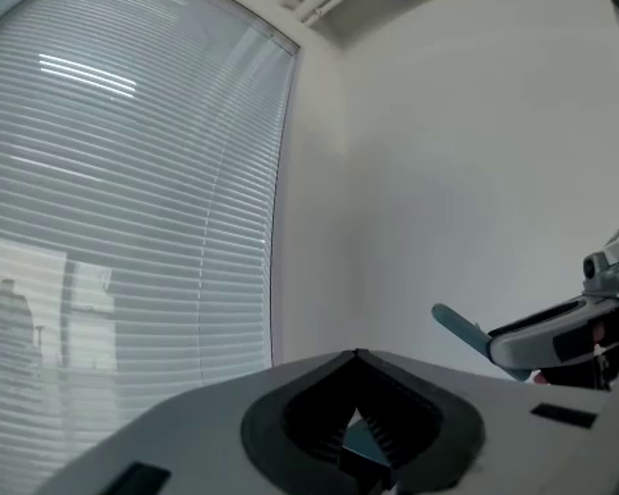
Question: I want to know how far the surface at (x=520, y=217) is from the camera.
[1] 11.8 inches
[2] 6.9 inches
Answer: [1]

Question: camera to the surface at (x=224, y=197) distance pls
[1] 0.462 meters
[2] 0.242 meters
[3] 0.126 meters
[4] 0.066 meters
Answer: [1]

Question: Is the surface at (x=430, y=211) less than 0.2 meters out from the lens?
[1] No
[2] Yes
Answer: [1]

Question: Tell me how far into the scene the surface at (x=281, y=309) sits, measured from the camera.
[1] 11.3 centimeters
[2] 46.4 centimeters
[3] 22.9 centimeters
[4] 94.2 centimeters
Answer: [2]

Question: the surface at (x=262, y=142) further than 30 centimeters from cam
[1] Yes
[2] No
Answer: [1]

